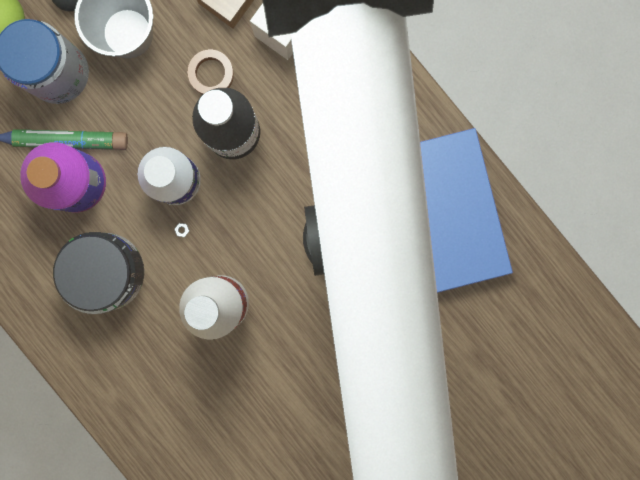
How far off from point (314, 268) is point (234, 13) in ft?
1.025

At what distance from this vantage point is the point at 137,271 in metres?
1.317

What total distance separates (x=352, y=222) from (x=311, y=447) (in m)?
0.844

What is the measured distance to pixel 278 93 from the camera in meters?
1.378

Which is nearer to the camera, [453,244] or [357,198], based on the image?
[357,198]

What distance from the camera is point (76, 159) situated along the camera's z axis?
4.115 ft

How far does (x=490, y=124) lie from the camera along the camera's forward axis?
7.638 feet

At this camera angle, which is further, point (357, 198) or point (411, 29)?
point (411, 29)

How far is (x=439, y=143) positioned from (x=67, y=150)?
385 mm

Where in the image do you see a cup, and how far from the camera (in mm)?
[115, 26], 1375 mm

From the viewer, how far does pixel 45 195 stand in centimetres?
124.1

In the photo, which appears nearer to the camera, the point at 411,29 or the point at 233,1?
the point at 233,1

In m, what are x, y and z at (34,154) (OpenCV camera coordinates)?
(-0.280, -0.084, 1.250)

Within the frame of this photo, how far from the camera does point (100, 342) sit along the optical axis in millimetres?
1374

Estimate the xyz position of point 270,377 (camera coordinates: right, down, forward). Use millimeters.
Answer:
(-53, 148, 1374)

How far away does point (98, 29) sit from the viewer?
1.351 meters

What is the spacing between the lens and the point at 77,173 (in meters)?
1.250

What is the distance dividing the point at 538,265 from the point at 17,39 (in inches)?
23.24

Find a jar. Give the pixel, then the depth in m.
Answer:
(42, 61), 1.229 m
